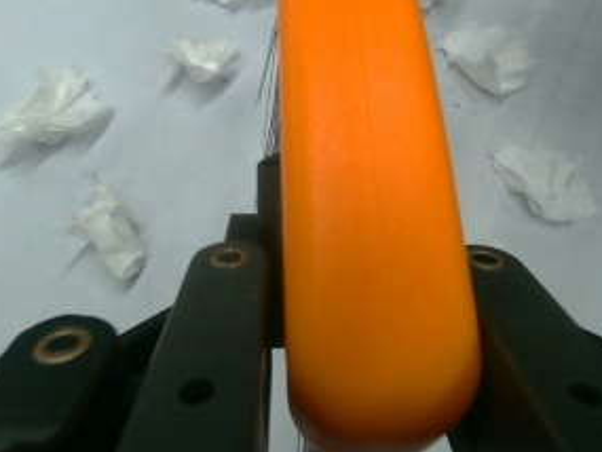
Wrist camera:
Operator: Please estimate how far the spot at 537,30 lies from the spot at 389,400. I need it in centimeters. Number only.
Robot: 29.3
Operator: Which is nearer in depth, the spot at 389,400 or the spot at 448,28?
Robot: spot at 389,400
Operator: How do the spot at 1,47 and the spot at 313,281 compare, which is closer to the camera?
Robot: spot at 313,281
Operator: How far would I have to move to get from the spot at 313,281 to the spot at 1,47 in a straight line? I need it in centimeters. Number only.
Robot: 25.8
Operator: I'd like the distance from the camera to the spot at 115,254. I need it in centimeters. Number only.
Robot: 20.1
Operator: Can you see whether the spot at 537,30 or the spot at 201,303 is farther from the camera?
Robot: spot at 537,30
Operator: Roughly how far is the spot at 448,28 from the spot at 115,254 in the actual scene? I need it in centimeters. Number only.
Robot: 22.8
